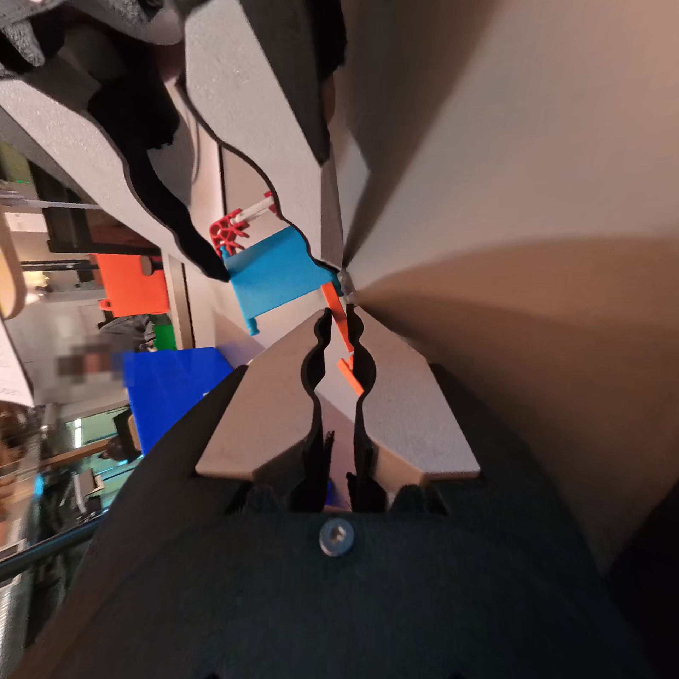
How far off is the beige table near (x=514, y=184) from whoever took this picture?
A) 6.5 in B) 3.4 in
B)
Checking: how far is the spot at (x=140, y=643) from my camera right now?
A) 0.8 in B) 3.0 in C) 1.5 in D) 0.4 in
C)
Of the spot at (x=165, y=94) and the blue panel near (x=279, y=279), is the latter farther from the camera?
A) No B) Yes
B)
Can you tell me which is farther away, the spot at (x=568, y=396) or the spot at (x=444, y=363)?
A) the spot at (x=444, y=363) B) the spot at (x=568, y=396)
A)
